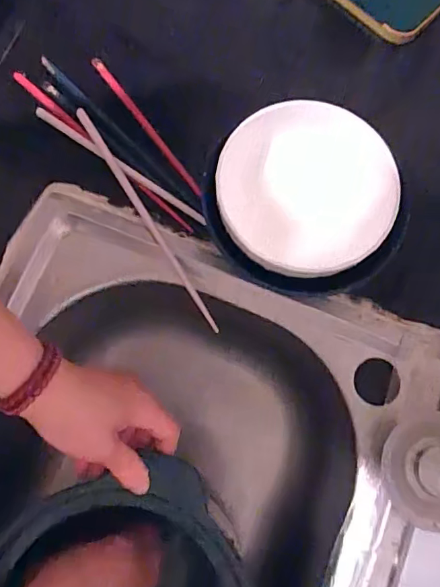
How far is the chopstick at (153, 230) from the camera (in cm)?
43.9
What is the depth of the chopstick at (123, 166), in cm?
44.8
